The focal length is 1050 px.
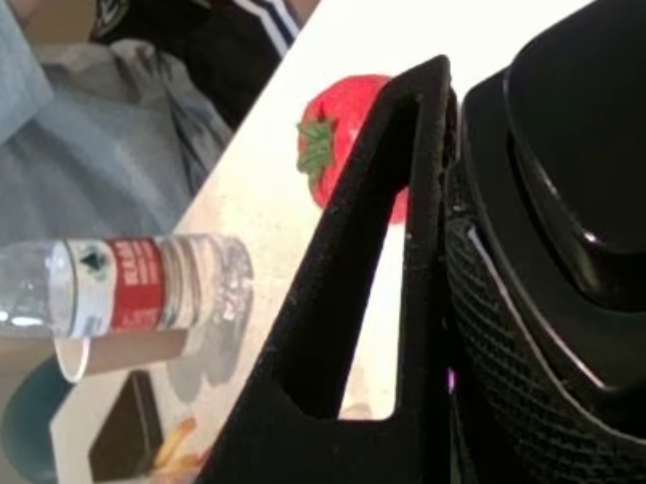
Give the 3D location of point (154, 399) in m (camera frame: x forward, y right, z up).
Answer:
(0.918, -0.136, -0.130)

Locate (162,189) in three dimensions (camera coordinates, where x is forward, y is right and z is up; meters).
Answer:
(1.134, -0.164, 0.057)

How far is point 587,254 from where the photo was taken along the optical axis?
8.4cm

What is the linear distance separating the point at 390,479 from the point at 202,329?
731 millimetres

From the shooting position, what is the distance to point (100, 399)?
1048 millimetres

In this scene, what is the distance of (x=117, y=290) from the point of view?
696 millimetres

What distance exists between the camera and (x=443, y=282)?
0.107 meters

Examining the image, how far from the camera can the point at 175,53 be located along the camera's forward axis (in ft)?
4.135

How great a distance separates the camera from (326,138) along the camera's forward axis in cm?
48.1

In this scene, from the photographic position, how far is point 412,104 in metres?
0.130

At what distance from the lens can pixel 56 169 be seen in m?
1.103

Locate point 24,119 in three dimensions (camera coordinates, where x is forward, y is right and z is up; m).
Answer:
(1.019, -0.274, 0.117)

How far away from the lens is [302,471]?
0.086 meters

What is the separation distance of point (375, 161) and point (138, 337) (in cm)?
65.3
